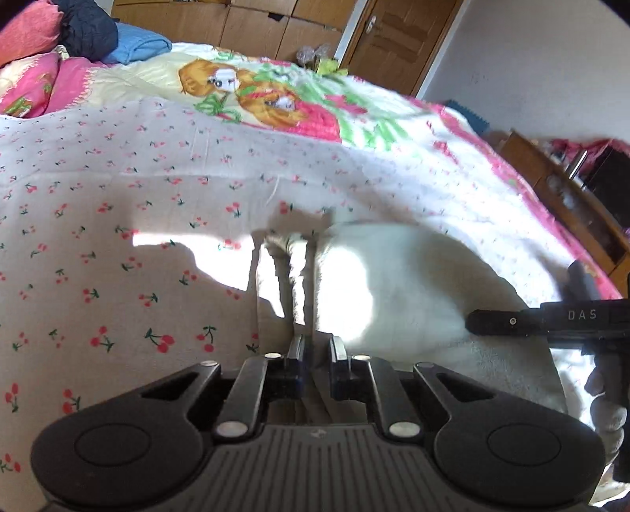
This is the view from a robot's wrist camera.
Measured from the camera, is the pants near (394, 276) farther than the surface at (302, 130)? No.
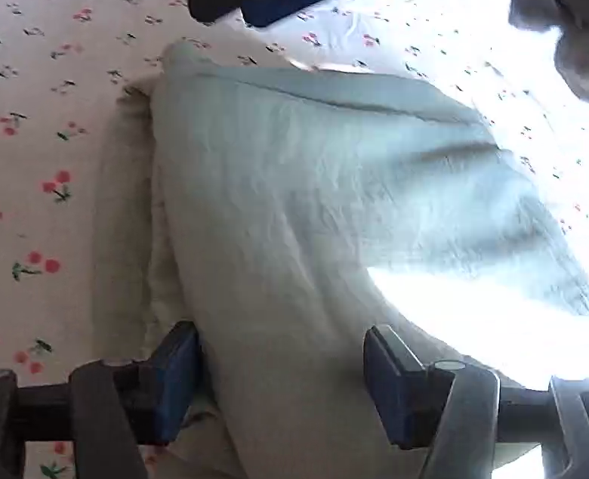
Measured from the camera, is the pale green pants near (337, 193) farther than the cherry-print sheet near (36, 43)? No.
